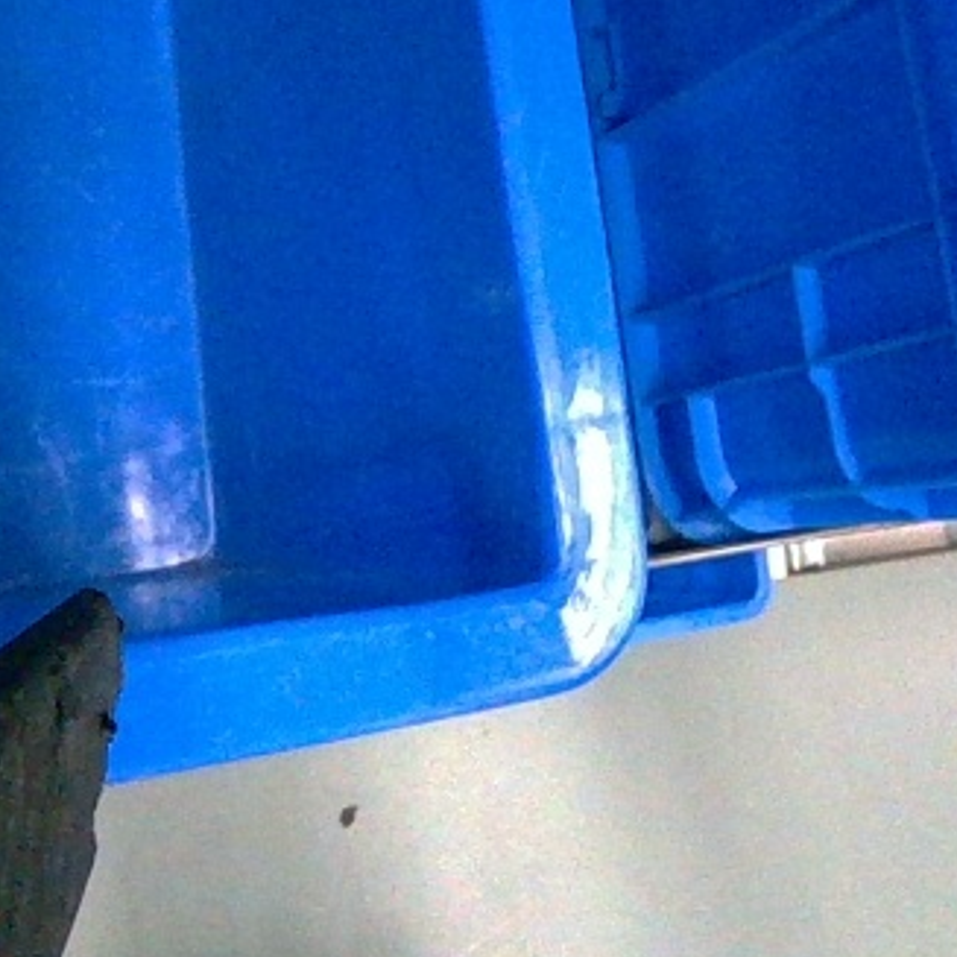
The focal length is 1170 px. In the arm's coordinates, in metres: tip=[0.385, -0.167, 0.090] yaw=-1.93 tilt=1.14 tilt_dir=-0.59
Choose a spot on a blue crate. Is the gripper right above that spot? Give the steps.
Blue crate: pixel (542, 396)
Going straight down, the gripper lands at: (320, 776)
Error right in the picture ≈ 0.025 m
Error up in the picture ≈ 0.058 m
Picture right, in the arm's axes = (cos(yaw), sin(yaw)) = (cos(-1.93), sin(-1.93)) = (-0.352, -0.936)
Picture up, in the arm's axes = (-sin(yaw), cos(yaw)) = (0.936, -0.352)
Move = error right × picture right + error up × picture up = 0.025 × (-0.352, -0.936) + 0.058 × (0.936, -0.352) = (0.045, -0.044) m
Goal = tip + move = (0.385, -0.167) + (0.045, -0.044) = (0.430, -0.211) m
Length of the move = √(0.045² + (-0.044)²) = 0.063 m
Lined up (within 0.02 m)? 0.063 ≥ 0.02, so no
